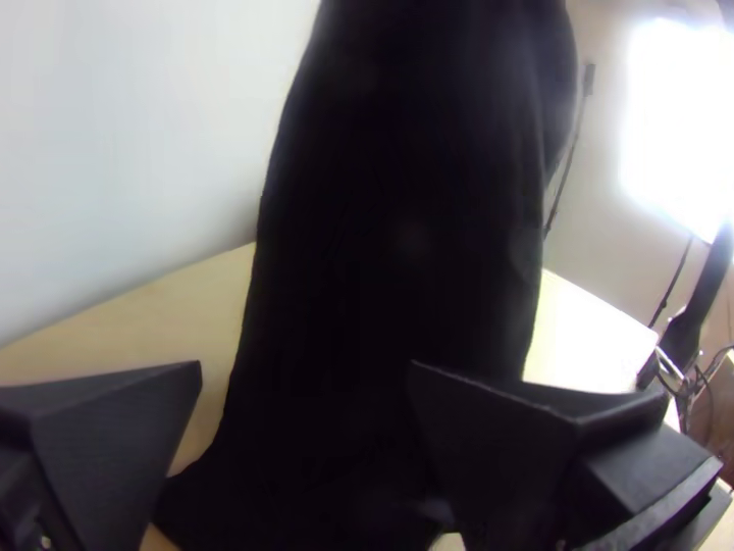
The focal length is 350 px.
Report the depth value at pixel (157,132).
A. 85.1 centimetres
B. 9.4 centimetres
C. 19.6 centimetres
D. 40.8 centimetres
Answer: D
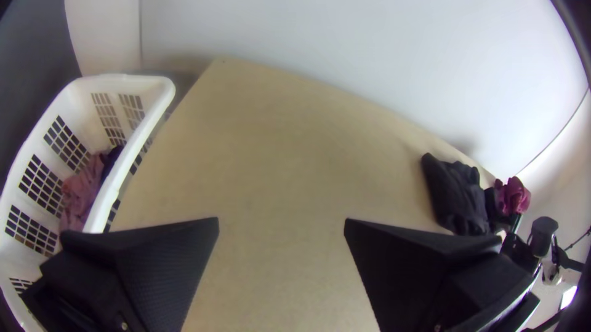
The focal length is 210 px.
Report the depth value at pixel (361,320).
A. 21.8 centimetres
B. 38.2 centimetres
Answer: A
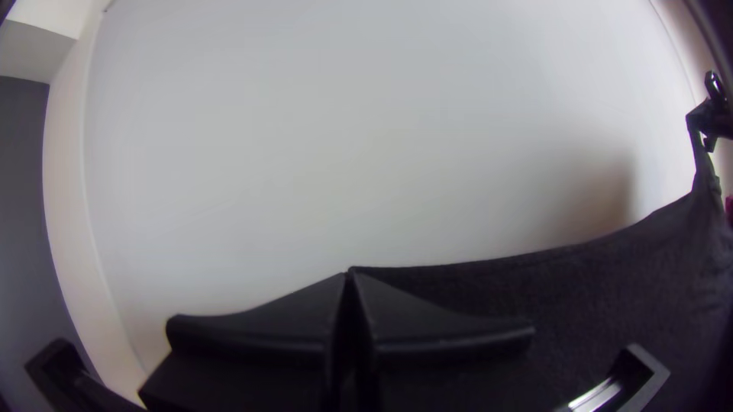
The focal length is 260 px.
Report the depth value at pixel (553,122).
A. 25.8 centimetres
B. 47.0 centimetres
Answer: A
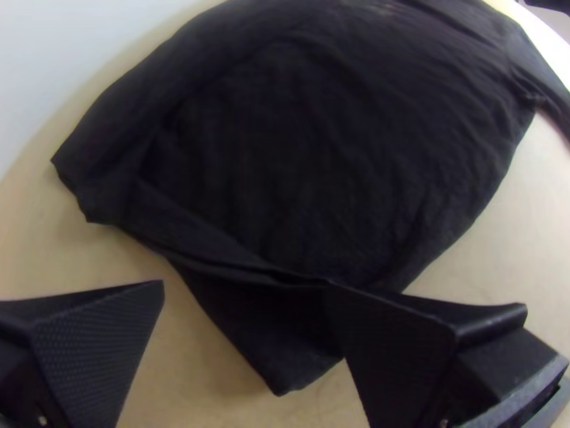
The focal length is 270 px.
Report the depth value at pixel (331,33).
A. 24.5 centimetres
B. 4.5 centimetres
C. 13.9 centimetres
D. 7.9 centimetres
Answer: A
